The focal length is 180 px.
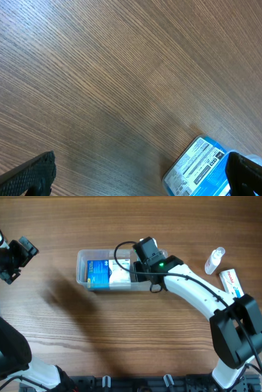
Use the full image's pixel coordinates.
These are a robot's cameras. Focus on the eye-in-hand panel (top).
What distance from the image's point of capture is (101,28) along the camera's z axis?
0.695ft

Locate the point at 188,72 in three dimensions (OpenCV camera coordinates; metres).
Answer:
(0.085, -0.038, 0.258)

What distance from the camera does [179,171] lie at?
275 mm

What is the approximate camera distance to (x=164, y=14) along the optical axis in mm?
229

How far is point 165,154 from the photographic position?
27.9cm

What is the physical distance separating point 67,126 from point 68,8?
13.6cm

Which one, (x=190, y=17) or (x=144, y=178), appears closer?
(x=190, y=17)

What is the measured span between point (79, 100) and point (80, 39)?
72 millimetres

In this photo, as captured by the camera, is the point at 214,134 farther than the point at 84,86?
Yes

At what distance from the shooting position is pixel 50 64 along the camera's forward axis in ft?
0.674

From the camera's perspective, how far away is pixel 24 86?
203 mm

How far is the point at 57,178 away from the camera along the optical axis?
0.780 ft

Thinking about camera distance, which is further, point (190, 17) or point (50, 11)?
point (190, 17)

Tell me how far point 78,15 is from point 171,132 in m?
0.203

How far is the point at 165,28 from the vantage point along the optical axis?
233 millimetres

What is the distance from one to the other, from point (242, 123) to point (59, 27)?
13.06 inches

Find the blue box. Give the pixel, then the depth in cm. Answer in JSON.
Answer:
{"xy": [199, 165], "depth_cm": 26.2}

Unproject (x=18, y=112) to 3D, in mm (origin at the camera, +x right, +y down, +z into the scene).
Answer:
(-127, 16, 207)
